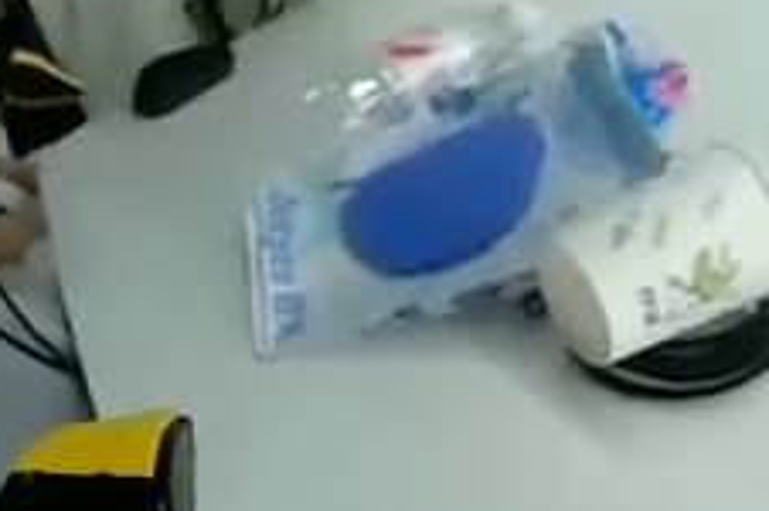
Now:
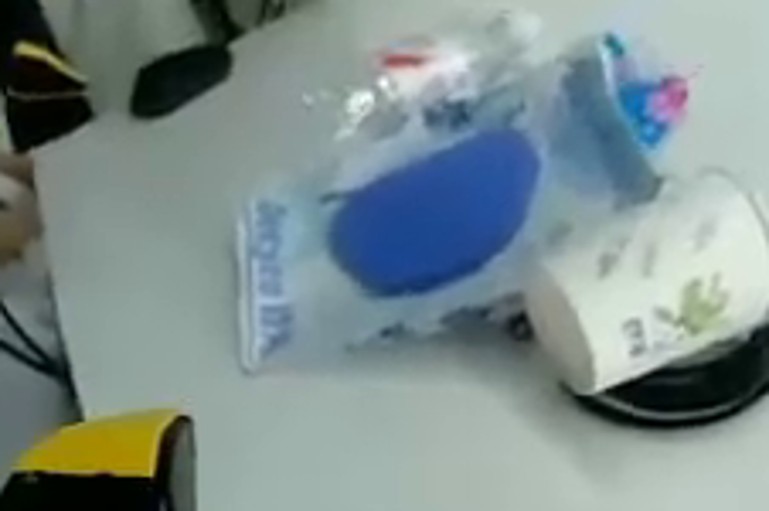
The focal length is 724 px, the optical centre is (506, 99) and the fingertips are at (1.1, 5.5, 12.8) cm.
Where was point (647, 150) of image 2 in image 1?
[653, 129]
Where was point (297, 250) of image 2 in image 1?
[309, 238]
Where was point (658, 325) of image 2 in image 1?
[670, 293]
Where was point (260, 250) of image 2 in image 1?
[270, 240]
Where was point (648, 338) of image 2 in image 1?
[660, 307]
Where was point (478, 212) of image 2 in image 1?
[486, 195]
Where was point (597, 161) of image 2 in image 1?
[602, 140]
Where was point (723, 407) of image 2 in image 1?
[731, 376]
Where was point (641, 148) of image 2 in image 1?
[646, 126]
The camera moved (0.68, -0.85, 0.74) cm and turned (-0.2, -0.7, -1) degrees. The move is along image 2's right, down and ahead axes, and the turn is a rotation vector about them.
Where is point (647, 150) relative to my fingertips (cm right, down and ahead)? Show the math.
Same point in image 1: (653, 129)
Lens distortion: small
With the camera's turn undone = (653, 129) rotated by (0.2, 0.7, 1) degrees = (662, 129)
Parallax in y = 129 - 150 = -21 px
Pixels from centre = 129 - 99 = 30 px
Depth = (focal length * move down - pixels from centre * move ahead) / parallax = (724 * (-0.85) - 30 * 0.74) / (-21) = (-615.4 - 22.2) / (-21) = -637.6 / (-21) = 30.4 cm
Right of the camera = (x - centre x) * depth / focal length = (647 - 506) * 30.4 / 724 = 5.9 cm
Down from the camera = (y - centre y) * depth / focal length = (150 - 99) * 30.4 / 724 = 2.1 cm
From the fingertips = (right, down, depth) - fingertips = (5.9, 2.1, 30.4) - (1.1, 5.5, 12.8) = (4.8, -3.4, 17.6) cm
Between the fingers? no
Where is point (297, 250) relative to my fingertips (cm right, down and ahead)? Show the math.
Same point in image 1: (309, 238)
Lens distortion: too large to triangulate
Depth ≈ 35.6 cm
Right of the camera ≈ -10.8 cm
Down from the camera ≈ 7.8 cm
From the fingertips = (right, down, depth) - fingertips = (-10.8, 7.8, 35.6) - (1.1, 5.5, 12.8) = (-11.9, 2.3, 22.8) cm
Between the fingers? no
